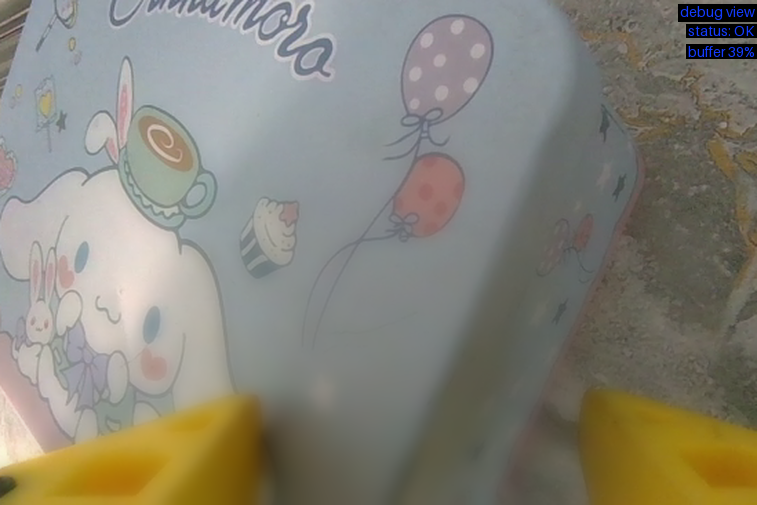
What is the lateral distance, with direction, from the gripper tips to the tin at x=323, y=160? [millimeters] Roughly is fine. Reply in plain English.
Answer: Approximately 18 mm left.
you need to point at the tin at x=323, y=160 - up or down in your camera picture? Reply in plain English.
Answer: Head up to aim at the tin at x=323, y=160.
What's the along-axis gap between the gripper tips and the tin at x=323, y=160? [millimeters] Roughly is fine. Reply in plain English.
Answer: Approx. 19 mm.
